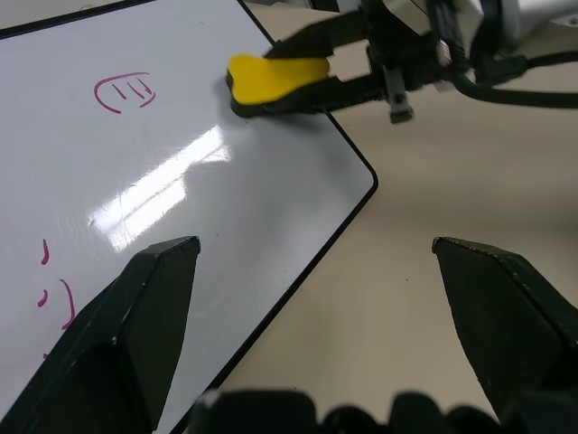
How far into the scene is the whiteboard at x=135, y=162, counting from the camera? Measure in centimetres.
About 18.6 cm from the camera.

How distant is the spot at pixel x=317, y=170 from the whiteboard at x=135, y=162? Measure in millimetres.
~122 mm

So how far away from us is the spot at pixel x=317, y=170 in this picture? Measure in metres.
Estimated at 0.255 m.

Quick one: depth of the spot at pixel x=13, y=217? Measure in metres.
0.150 m from the camera.

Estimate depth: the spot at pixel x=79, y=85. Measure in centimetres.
Maybe 18.4 cm.

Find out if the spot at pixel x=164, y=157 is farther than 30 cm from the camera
No

